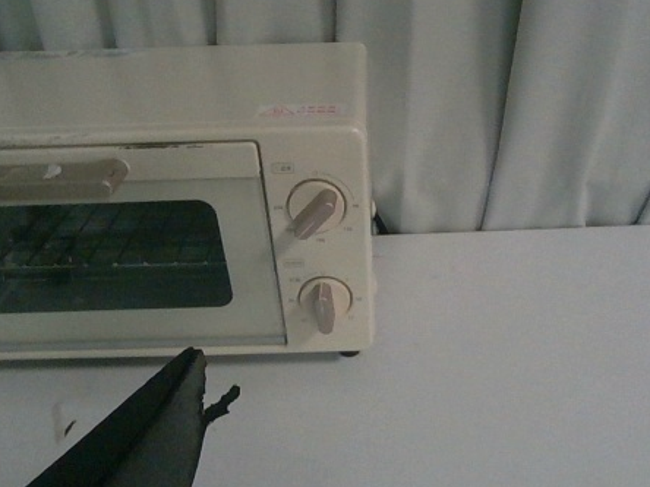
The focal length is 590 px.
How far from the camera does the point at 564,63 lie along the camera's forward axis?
1.565 ft

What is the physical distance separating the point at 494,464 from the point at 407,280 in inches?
8.08

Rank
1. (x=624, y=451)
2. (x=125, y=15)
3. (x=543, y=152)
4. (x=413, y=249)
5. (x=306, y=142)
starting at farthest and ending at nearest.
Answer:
(x=413, y=249) → (x=543, y=152) → (x=125, y=15) → (x=624, y=451) → (x=306, y=142)

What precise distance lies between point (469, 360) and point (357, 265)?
0.139 metres

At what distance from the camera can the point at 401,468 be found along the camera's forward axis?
378 mm

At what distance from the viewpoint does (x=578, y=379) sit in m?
0.428

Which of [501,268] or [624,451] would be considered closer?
[624,451]

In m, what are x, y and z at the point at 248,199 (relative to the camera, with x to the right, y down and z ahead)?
(-0.047, -0.027, 0.365)

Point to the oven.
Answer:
(196,89)

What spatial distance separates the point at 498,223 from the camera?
1.962 feet

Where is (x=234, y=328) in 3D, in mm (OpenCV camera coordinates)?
(-64, 60, 426)

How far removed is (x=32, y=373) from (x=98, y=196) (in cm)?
21.1

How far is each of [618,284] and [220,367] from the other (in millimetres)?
360

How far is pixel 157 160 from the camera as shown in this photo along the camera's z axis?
1.146ft

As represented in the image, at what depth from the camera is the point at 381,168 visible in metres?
0.562

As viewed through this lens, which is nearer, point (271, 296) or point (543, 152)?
point (271, 296)

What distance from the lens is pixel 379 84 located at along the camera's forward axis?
1.678ft

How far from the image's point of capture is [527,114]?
51.0cm
